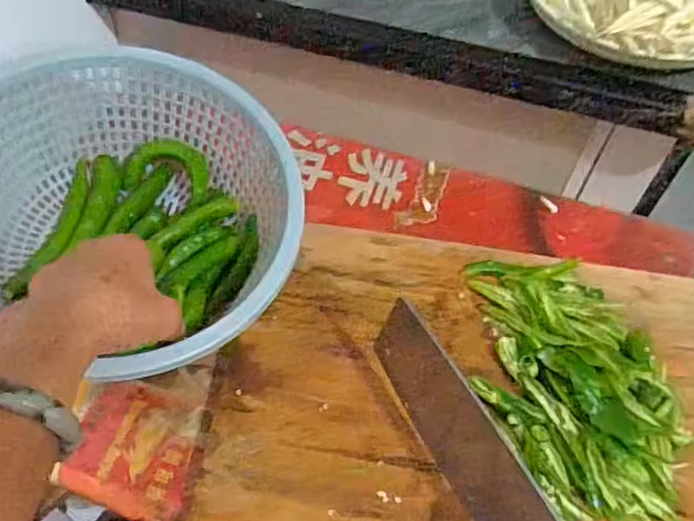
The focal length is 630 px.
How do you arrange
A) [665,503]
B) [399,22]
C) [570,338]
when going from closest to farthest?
[665,503] → [570,338] → [399,22]

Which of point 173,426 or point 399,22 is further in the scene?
point 399,22

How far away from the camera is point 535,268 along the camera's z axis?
0.54 m

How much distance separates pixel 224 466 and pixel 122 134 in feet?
1.01

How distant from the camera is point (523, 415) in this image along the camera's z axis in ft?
1.53

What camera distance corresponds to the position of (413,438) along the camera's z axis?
45.5cm

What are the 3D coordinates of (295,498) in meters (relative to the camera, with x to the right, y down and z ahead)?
(-0.036, 0.165, 0.426)

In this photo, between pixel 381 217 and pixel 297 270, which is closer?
pixel 297 270

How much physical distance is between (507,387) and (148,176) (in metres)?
0.36

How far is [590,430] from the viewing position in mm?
449

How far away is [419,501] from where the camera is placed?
1.413 feet

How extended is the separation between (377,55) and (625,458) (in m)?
0.39

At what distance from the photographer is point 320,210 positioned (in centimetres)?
60.9

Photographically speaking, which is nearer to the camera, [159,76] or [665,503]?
[665,503]

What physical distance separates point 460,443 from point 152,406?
23.6 centimetres

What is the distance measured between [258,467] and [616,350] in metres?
0.28

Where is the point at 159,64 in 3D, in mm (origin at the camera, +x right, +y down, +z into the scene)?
(-155, -160, 518)

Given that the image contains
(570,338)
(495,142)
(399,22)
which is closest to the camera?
(570,338)

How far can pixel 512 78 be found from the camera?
54.5cm

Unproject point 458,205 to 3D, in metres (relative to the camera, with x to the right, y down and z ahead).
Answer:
(0.105, -0.052, 0.615)

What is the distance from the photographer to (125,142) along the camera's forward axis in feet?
1.85

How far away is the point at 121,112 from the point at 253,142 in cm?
12.7

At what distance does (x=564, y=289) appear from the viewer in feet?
1.72
